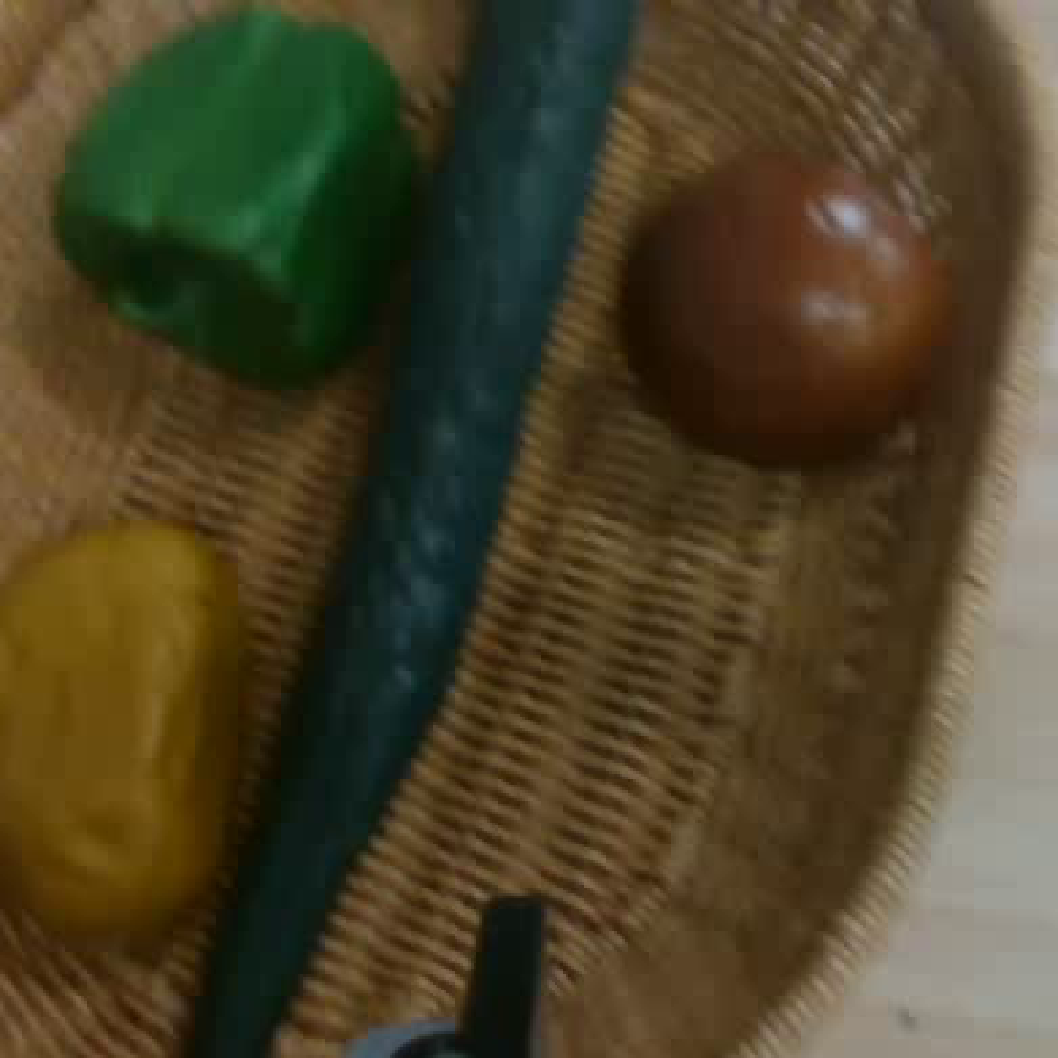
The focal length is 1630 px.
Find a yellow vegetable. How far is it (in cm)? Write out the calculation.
Pixel: (93, 726)
Edges: (63, 939), (126, 521)
Apparent span = sqrt((126 - 63)**2 + (939 - 521)**2) = 423 px
Physical span ~ 9.5 cm
Depth = focal length * physical span / apparent span = 1630 * 9.5 / 423 = 36.6 cm
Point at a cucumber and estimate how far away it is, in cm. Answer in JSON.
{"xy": [428, 491], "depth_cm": 37.7}
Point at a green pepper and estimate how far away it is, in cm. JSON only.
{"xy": [236, 188], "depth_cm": 38.9}
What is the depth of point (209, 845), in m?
0.369
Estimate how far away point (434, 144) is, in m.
0.429
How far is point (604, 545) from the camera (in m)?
0.403
